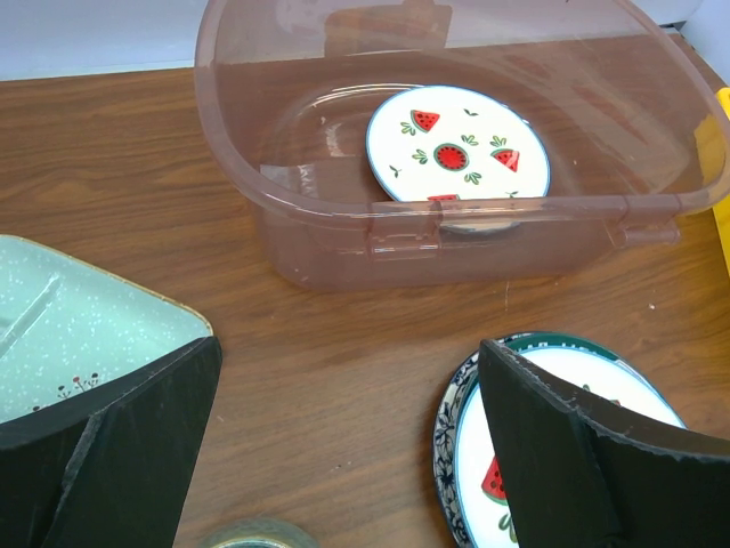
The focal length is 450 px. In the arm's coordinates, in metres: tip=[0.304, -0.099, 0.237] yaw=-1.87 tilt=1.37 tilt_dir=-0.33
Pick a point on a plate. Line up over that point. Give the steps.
Plate: at (477, 516)
Going straight down, the gripper lands at: (321, 454)
Gap right in the image ≈ 0.103 m
Gap up in the image ≈ -0.043 m
Image right, in the arm's axes = (cos(yaw), sin(yaw)) = (cos(-1.87), sin(-1.87)) = (-0.295, -0.956)
Image up, in the arm's axes = (-sin(yaw), cos(yaw)) = (0.956, -0.295)
Move = gap right × image right + gap up × image up = 0.103 × (-0.295, -0.956) + (-0.043) × (0.956, -0.295) = (-0.071, -0.086) m
New position = tip + move = (0.304, -0.099) + (-0.071, -0.086) = (0.233, -0.185) m
Distance to move = √((-0.071)² + (-0.086)²) = 0.112 m
Lined up before the move (within 0.02 m)? 0.112 ≥ 0.02, so no
